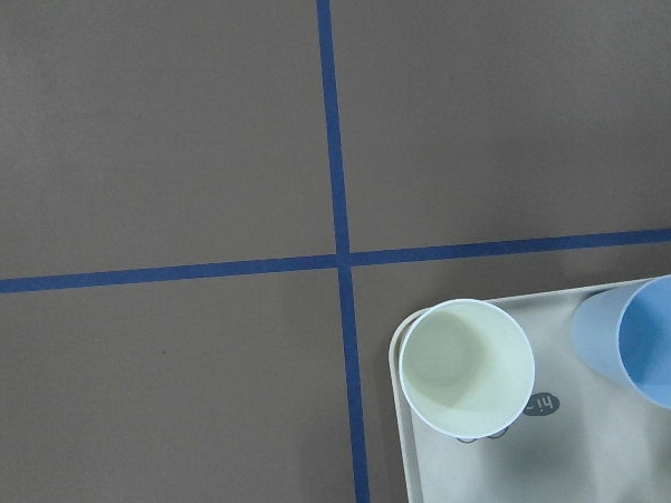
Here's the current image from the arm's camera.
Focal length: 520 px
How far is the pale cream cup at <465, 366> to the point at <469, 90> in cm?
About 21 centimetres
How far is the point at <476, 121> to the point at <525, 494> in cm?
About 27 centimetres
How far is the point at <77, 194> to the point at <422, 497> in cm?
About 33 centimetres
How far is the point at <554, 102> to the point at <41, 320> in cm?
About 41 centimetres
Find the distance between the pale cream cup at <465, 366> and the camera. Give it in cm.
About 36 centimetres
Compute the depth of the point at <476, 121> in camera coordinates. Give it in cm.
About 39 centimetres
